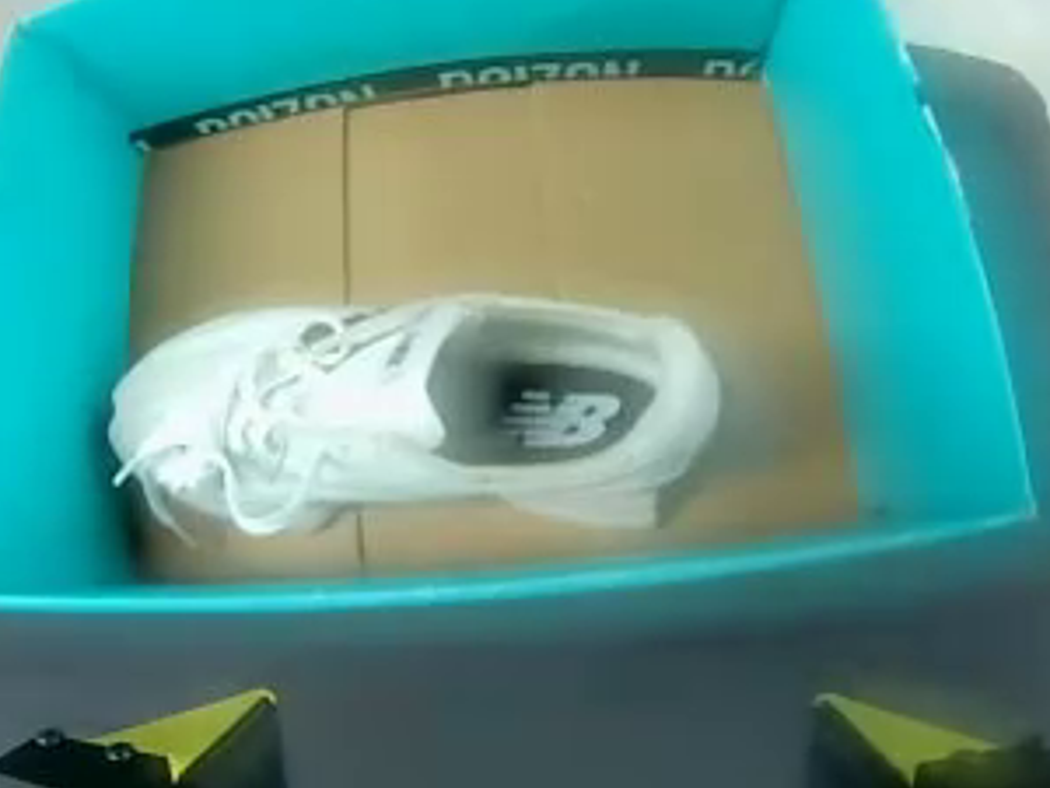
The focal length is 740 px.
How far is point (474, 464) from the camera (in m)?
0.265
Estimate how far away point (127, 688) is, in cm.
35.6
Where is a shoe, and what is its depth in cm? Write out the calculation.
Pixel: (271, 422)
Endpoints: (412, 307), (416, 499)
Apparent span = sqrt((416 - 412)^2 + (499 - 307)^2) = 192 px
Physical span ≈ 7.1 cm
Distance = focal length * physical span / apparent span = 740 * 7.1 / 192 = 27.4 cm
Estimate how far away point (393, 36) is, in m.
0.344
